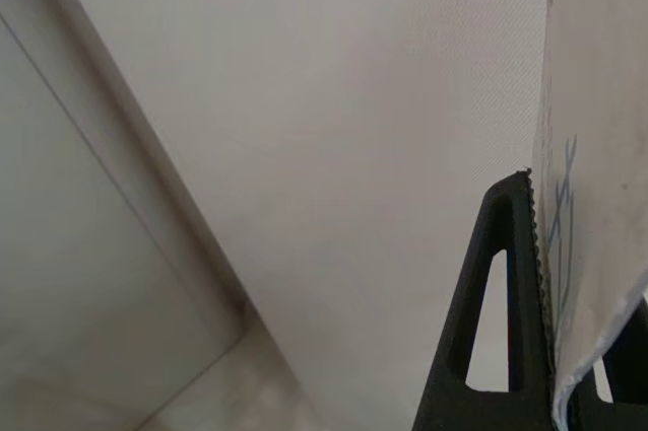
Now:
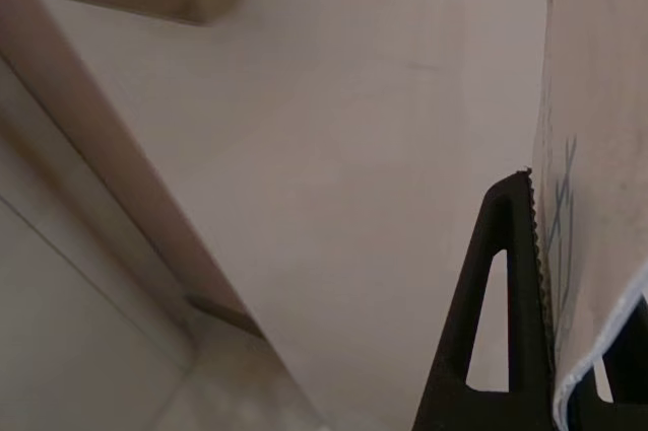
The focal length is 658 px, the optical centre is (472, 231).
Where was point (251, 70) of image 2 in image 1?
out of view
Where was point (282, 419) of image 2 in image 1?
[295, 410]
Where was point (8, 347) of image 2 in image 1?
[57, 263]
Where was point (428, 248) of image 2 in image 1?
[290, 151]
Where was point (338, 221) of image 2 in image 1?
[223, 116]
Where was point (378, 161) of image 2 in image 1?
[218, 32]
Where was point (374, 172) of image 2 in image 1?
[221, 47]
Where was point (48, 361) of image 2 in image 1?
[92, 289]
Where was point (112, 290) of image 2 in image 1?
[166, 244]
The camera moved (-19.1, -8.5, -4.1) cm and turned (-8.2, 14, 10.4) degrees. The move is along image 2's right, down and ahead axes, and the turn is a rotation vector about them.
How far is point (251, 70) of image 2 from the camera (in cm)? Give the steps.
In image 1: out of view, so can't triangulate
Depth by eye ≈ 30.4 cm
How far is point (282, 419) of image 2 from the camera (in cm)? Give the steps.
In image 1: (295, 410)
Lens distortion: small
Without the rotation = (295, 410) rotated by (8.2, -14, -10.4) degrees = (147, 370)
Parallax in x = 147 - 282 = -135 px
Pixels from centre = 147 - 472 = -325 px
Depth = (focal length · move right - pixels from centre · move ahead) / parallax = (658 · (-19.1) - (-325) · (-4.1)) / (-135) = (-12567.8 - 1332.5) / (-135) = -13900.3 / (-135) = 103.0 cm
